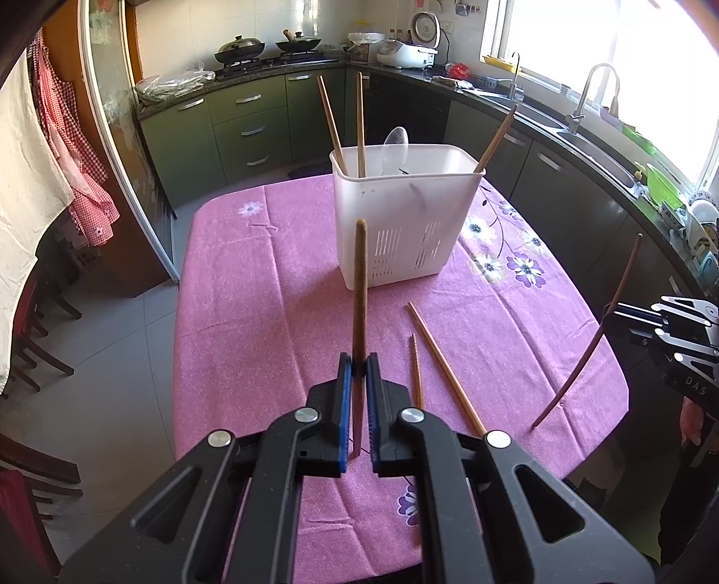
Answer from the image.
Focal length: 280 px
- far object the spot at pixel [169, 227] vs the spot at pixel [544, 343]: the spot at pixel [169, 227]
- the spot at pixel [412, 281] distance to camera: 13.7 inches
- the spot at pixel [284, 446] camera depth: 2.6 inches
- the spot at pixel [197, 96] distance from lens: 40.0 inches
- camera-to-spot at pixel [241, 415] distance: 9.5 inches
- depth reading for the spot at pixel [205, 386]: 10.0 inches
- the spot at pixel [412, 281] distance from the spot at pixel [205, 386]: 10.9 inches
